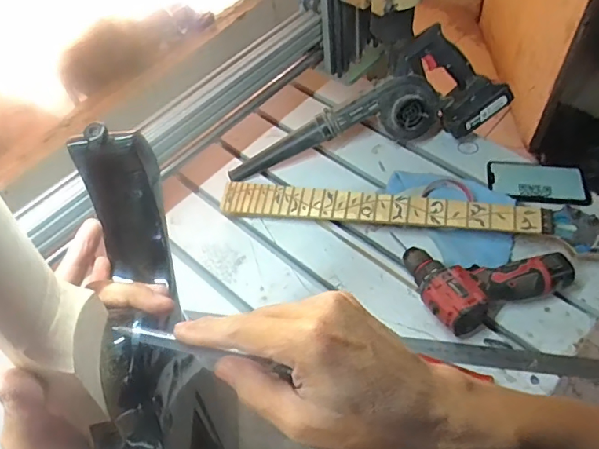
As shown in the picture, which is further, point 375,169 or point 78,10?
point 78,10

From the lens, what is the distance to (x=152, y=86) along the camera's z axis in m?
1.047

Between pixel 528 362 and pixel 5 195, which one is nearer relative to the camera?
pixel 528 362

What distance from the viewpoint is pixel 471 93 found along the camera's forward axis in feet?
2.733

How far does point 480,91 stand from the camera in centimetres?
82.5

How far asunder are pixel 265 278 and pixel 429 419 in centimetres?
50.5

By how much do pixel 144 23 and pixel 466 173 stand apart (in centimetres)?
69.5

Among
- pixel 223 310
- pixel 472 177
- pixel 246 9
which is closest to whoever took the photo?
pixel 223 310

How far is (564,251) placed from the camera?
712 millimetres

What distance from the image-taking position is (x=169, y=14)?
103.3cm

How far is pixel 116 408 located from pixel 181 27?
2.975 ft

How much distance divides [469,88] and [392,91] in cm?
13.4

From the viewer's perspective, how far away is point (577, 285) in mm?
708

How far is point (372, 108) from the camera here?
82.0 centimetres

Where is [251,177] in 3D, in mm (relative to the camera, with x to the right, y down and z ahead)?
(-83, -81, 866)

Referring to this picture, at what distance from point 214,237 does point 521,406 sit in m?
0.589

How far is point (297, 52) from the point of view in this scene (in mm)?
796

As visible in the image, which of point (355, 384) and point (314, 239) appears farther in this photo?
point (314, 239)

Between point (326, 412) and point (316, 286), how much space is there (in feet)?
1.610

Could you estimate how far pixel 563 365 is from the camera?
2.155 ft

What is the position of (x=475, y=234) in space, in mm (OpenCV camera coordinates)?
(264, 15, 755)

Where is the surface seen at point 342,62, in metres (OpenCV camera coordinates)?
(0.071, -0.267, 0.826)

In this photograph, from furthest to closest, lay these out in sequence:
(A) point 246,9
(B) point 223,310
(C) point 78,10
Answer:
(C) point 78,10 > (A) point 246,9 > (B) point 223,310
